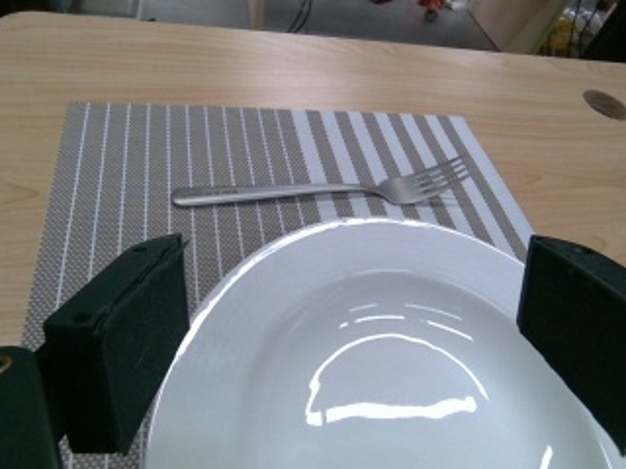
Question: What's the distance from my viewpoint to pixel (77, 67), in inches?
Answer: I'd say 12.2 in.

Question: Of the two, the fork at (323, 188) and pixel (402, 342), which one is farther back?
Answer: The fork at (323, 188) is the more distant one.

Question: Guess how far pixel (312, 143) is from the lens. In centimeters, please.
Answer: The depth is 30.3 cm.

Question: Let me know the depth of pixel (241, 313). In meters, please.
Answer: It's 0.177 m away.

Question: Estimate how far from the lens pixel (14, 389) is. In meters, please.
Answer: Around 0.055 m.

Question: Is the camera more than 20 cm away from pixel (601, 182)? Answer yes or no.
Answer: yes

